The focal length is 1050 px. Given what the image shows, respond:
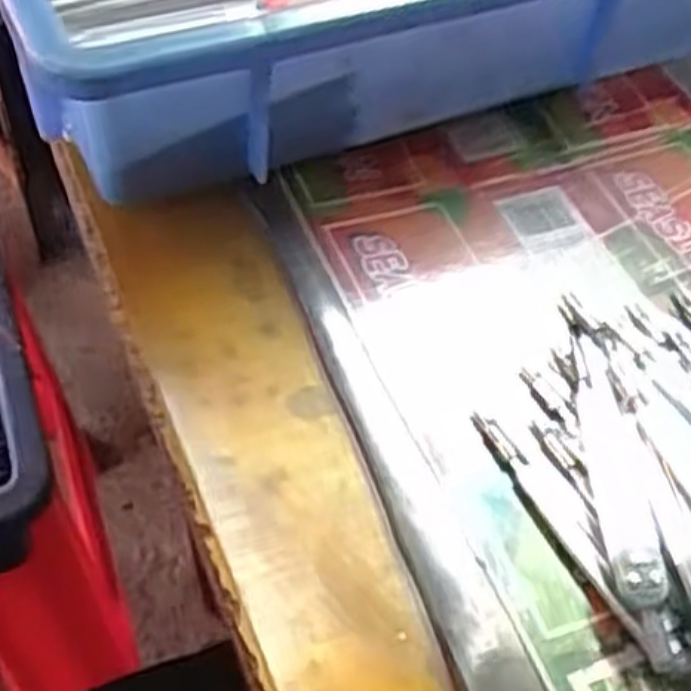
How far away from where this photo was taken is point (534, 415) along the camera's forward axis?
13.31 inches

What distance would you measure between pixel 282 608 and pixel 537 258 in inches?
6.34

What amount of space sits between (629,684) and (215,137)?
0.733 ft

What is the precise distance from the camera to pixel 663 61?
0.447m

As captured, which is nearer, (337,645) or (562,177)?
(337,645)

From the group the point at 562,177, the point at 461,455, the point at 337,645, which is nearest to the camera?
the point at 337,645

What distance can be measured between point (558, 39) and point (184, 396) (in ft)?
0.650

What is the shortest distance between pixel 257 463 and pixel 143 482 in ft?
2.458

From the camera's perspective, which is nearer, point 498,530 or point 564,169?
point 498,530

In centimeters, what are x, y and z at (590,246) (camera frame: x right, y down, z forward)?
(9.2, -3.7, 38.7)

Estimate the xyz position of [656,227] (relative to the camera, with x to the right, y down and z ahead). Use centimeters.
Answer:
(12.0, -4.5, 39.6)

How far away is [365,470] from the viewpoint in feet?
1.067

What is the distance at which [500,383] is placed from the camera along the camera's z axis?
0.344 meters

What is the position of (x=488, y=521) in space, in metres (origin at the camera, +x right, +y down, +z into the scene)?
(0.042, 0.051, 0.313)

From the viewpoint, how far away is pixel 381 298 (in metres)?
0.366

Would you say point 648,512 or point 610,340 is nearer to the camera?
point 648,512

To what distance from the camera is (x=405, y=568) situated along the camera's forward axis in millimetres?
306

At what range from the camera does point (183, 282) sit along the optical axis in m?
0.371

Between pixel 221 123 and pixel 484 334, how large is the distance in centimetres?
11.8

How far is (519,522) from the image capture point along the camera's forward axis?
31.5 centimetres

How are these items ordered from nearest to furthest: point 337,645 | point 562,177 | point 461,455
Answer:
point 337,645, point 461,455, point 562,177

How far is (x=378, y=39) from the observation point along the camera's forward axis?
0.350 m

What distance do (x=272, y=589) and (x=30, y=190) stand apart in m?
1.065
